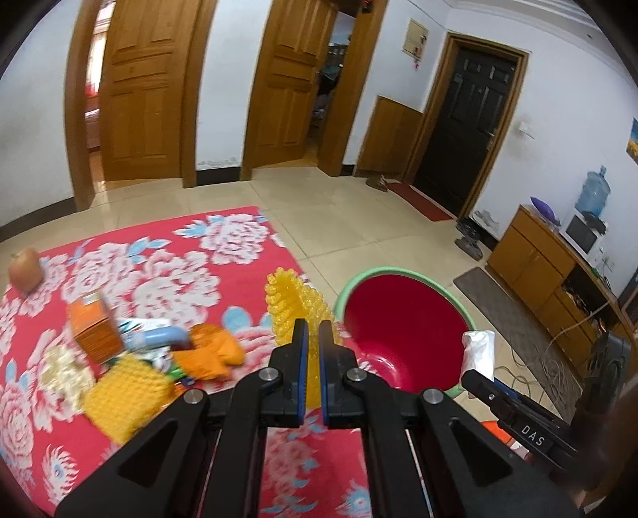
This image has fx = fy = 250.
sensor-to-pixel (378,69) distance ... 1.64 m.
estimated depth of pixel (251,77) ... 1.28 m.
estimated 3D distance, pixel (471,371) to pixel (481,241) ... 2.42 m.
which farther pixel (168,216) or pixel (309,101) ... Pixel (309,101).
